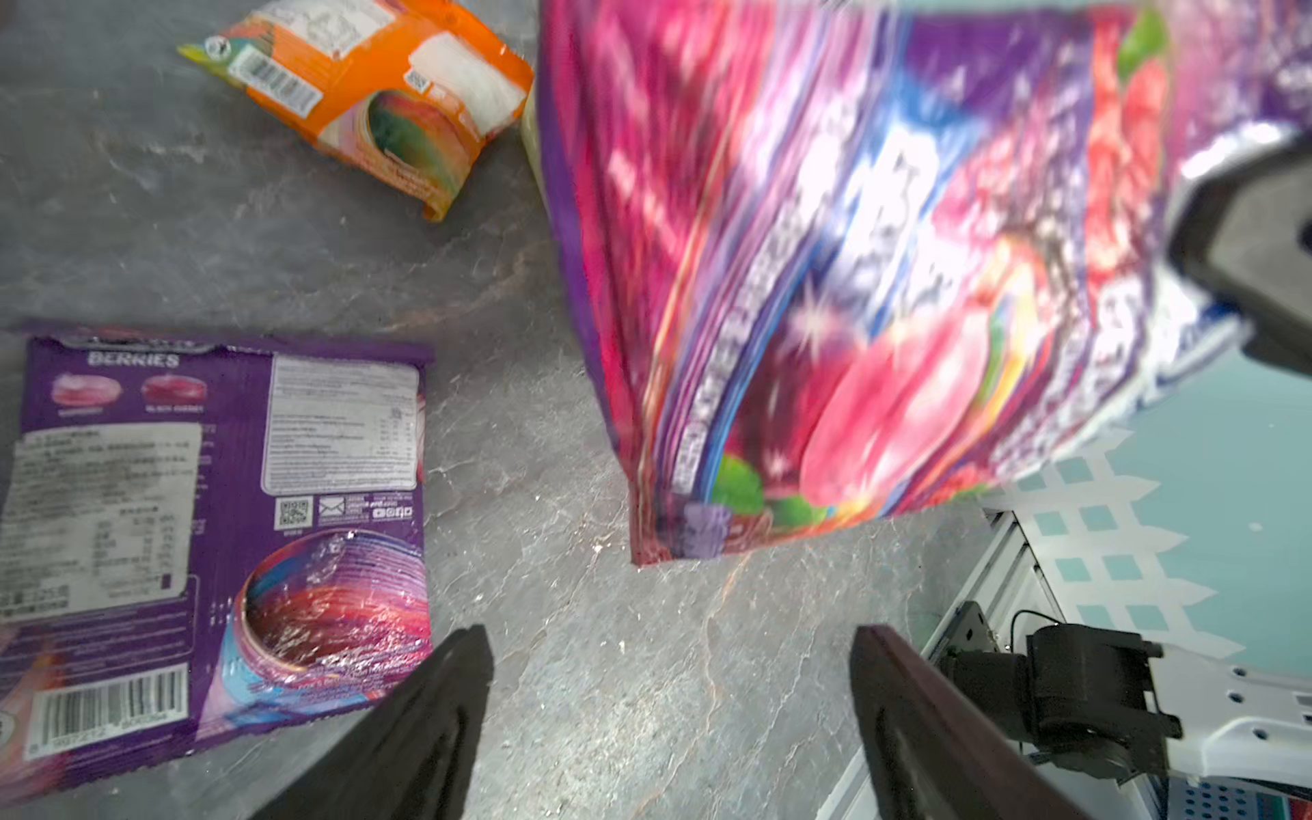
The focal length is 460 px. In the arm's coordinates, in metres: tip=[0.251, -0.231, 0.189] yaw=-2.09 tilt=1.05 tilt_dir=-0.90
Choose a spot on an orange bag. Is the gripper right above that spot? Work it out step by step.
Orange bag: at (393, 80)
Spot straight below the gripper: (469, 651)
Offset right in the image ~ -0.104 m
Offset up in the image ~ 0.281 m
Image right, in the arm's axes = (cos(yaw), sin(yaw)) = (cos(-2.09), sin(-2.09)) = (-0.496, -0.868)
Image up, in the arm's axes = (-sin(yaw), cos(yaw)) = (0.868, -0.496)
Move = offset right * image right + offset up * image up = -0.104 * (-0.496, -0.868) + 0.281 * (0.868, -0.496) = (0.295, -0.049) m
Target = tip + move = (0.251, -0.231) + (0.295, -0.049) = (0.546, -0.280) m
Length of the move = sqrt(0.295**2 + (-0.049)**2) = 0.299 m
Lined up (within 0.02 m)? 0.299 >= 0.02, so no
